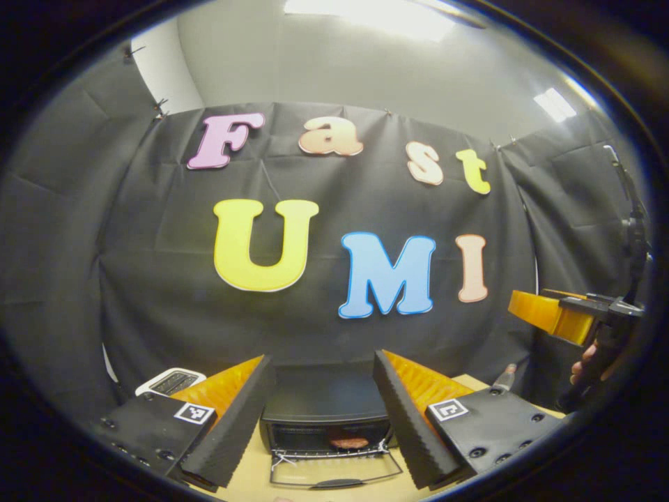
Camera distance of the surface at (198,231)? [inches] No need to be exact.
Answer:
approx. 25 inches
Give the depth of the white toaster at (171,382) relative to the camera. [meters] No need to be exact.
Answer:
approx. 0.35 meters
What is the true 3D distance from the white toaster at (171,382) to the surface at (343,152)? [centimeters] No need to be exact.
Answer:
approx. 101 centimeters
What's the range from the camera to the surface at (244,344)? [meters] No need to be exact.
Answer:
approx. 0.62 meters
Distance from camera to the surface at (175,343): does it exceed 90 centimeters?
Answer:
no
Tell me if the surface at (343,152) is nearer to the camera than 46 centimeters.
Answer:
no
